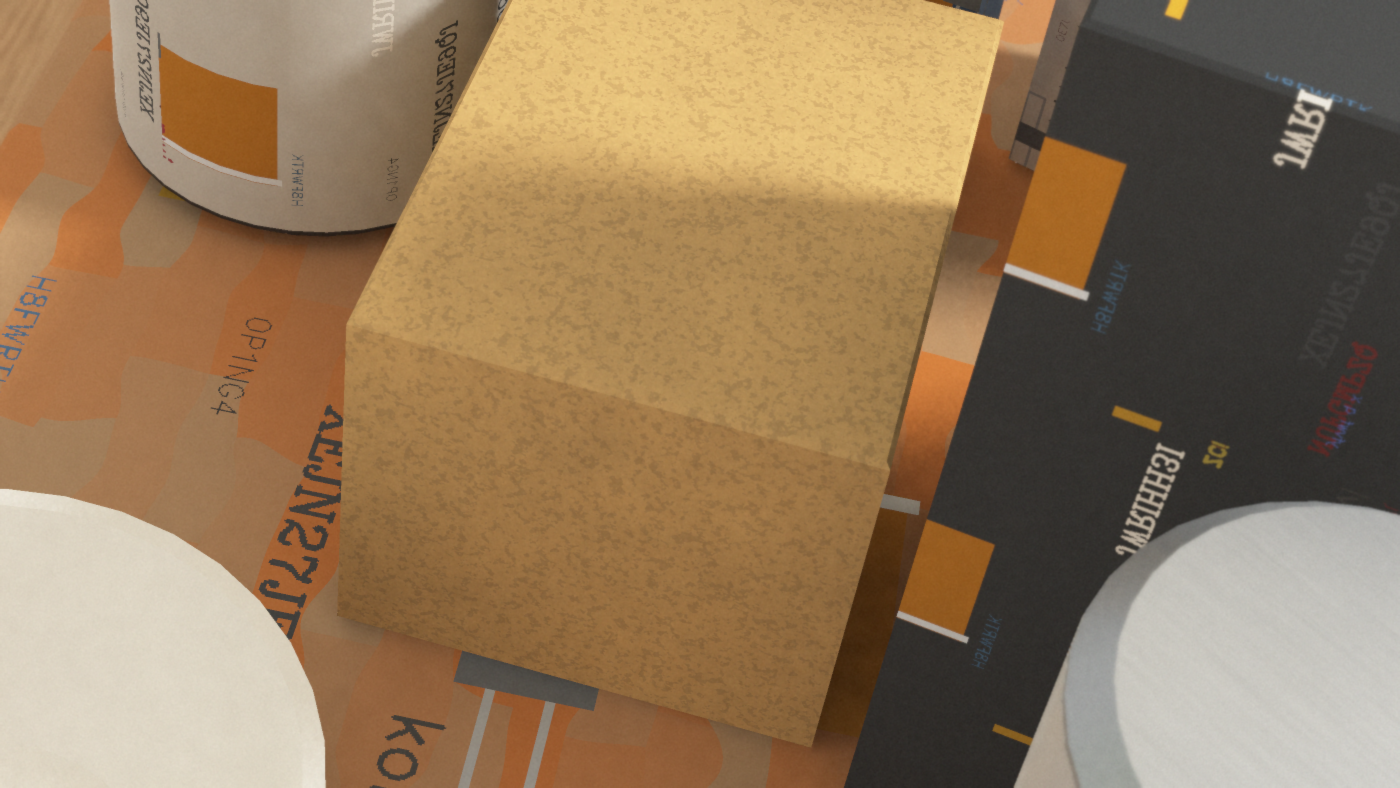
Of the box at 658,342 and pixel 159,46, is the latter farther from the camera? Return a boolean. true
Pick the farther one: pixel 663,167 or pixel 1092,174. My answer is pixel 663,167.
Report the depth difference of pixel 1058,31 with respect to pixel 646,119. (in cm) 8.4 cm more distance.
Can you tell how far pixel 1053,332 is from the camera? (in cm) The depth is 29.0 cm.
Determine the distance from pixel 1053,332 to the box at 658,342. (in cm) Looks like 6.7 cm.
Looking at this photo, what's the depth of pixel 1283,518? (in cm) Its depth is about 25.4 cm.
